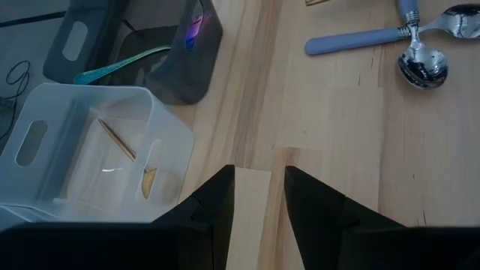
Using camera axes x forward, y left, z up, what displacement in centimetres would take the gripper's fingertips to the lilac handle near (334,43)?
=> 13.7, -8.4, 11.4
